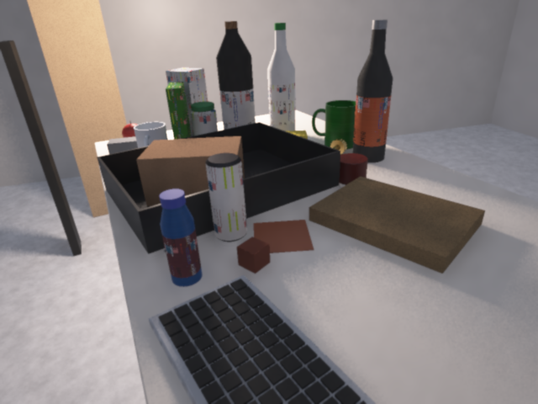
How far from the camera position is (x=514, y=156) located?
3.084 metres

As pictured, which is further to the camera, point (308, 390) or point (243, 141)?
point (243, 141)

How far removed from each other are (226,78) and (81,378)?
3.941ft

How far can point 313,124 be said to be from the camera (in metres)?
0.974

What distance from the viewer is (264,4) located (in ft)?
9.483

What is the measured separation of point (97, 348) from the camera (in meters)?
1.454

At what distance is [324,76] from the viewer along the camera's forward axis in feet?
10.719

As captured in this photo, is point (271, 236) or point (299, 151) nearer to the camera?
point (271, 236)

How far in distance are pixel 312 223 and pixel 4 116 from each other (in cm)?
308.2

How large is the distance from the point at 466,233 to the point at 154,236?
465 mm

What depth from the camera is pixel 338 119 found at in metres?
0.912

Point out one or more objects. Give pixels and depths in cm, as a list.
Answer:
- bottle [235,79]: 88.5 cm
- box [178,110]: 89.5 cm

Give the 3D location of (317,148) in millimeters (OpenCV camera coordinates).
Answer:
(103, -113, 769)

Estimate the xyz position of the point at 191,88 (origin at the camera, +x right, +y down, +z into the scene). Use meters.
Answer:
(-0.208, -0.303, 0.971)

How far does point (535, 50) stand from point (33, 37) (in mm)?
4227

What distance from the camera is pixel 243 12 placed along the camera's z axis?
287.6cm

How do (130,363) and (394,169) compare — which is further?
(130,363)

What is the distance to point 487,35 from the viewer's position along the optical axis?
350.1 centimetres
